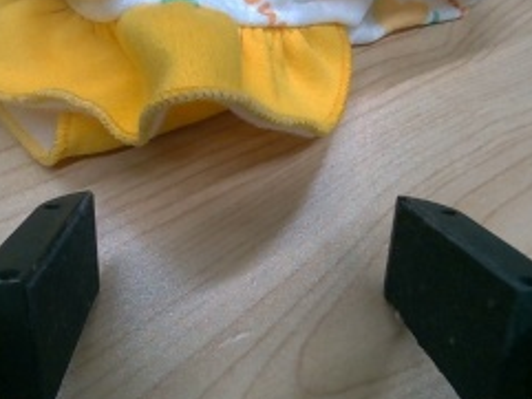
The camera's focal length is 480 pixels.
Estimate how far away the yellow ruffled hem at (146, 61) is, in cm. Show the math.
Real span ~ 3.0 cm
Edge pixels: (136, 144), (154, 4)
Apparent span = sqrt((154 - 136)**2 + (144 - 4)**2) = 141 px
Distance = focal length * real span / apparent span = 480 * 3.0 / 141 = 10.2 cm
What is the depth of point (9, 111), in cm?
12.0
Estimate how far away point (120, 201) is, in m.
0.116
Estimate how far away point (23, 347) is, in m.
0.065
